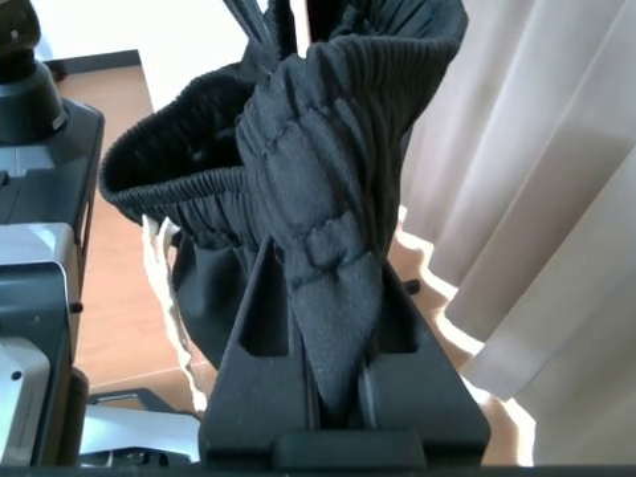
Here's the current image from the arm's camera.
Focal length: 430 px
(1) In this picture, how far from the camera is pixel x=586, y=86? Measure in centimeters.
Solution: Its depth is about 80.5cm.
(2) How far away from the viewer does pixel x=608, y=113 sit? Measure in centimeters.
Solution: 78.5cm from the camera.
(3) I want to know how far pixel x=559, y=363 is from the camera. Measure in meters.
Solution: Approximately 1.049m.
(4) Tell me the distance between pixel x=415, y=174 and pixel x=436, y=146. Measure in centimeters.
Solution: Looks like 15.0cm.
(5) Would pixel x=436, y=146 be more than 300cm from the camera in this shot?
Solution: no
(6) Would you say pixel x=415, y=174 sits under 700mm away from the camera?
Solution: no
